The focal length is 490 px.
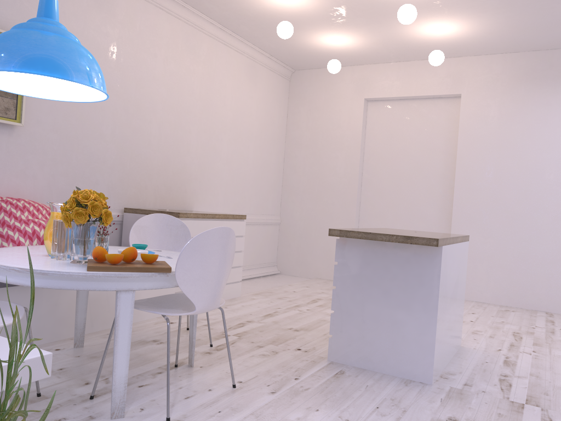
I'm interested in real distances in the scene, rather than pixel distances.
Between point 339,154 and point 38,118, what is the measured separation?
13.0 feet

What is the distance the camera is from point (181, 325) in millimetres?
3695

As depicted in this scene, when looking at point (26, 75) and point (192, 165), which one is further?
point (192, 165)

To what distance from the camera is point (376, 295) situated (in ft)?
9.69

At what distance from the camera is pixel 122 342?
81.6 inches

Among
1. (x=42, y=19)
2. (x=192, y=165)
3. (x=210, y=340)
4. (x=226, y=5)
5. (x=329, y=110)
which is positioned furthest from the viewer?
(x=329, y=110)

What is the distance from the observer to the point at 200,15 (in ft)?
16.8

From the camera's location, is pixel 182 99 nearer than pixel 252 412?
No

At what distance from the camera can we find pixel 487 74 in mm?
5760

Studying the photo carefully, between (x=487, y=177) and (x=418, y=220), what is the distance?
99cm

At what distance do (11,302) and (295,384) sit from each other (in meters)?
1.46

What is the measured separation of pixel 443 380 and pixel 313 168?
429 cm

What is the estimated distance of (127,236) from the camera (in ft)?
14.4

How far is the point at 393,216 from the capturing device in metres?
6.40

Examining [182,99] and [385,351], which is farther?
[182,99]

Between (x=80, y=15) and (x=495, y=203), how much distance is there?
15.5 ft

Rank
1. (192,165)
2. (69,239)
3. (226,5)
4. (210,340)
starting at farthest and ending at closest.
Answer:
(192,165), (226,5), (210,340), (69,239)

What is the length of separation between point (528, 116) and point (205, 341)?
14.6 ft

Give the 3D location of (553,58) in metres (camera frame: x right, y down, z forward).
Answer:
(3.05, -1.70, 5.43)

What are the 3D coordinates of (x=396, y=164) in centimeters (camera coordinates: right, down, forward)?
(153, -61, 639)

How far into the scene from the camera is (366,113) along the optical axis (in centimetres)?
661

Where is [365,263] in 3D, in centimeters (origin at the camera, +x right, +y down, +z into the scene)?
(52, 33, 299)

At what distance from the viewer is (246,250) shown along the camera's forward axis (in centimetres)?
635
